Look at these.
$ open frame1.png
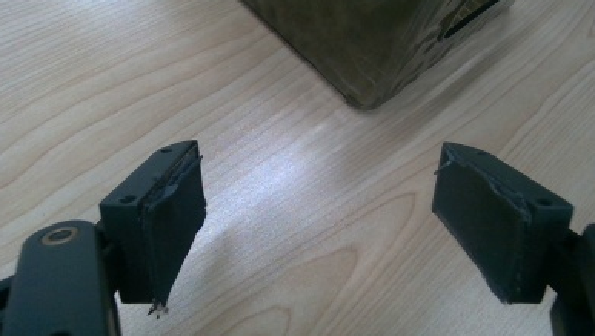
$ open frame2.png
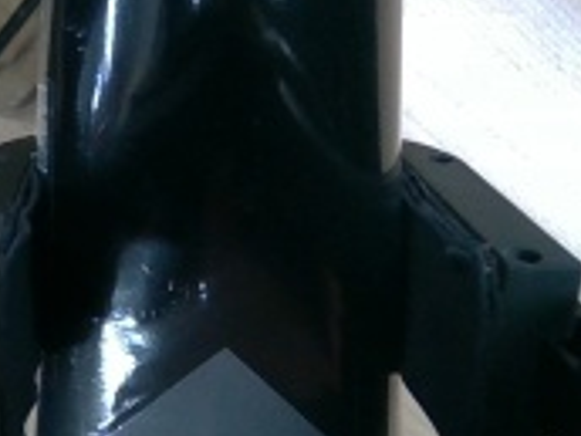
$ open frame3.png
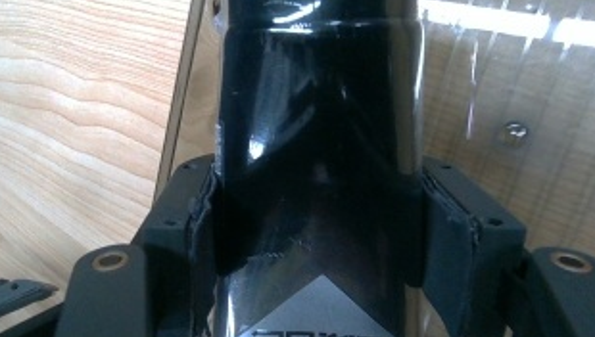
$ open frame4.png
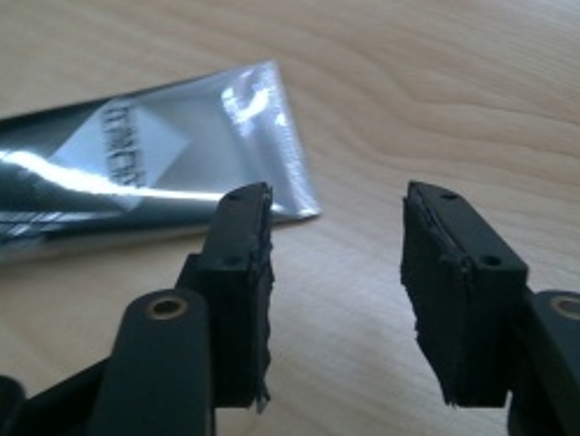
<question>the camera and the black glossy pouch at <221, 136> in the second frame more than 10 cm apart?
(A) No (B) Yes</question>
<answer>A</answer>
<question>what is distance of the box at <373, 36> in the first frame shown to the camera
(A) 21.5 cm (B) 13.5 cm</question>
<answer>B</answer>
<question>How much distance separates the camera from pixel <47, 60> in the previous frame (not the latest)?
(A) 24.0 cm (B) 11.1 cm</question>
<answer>A</answer>
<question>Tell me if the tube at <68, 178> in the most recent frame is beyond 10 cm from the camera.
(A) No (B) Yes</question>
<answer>B</answer>
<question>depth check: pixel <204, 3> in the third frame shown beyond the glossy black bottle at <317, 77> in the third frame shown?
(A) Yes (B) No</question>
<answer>A</answer>
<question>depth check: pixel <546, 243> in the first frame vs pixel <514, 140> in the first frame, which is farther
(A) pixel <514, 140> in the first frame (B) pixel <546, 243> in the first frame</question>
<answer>A</answer>
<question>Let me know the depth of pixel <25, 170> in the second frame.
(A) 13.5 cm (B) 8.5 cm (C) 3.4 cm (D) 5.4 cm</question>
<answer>B</answer>
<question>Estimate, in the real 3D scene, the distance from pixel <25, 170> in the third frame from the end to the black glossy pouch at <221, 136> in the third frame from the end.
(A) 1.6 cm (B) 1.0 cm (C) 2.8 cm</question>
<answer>C</answer>
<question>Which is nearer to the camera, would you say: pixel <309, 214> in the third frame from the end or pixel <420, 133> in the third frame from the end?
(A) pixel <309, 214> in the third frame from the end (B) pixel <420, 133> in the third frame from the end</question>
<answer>A</answer>
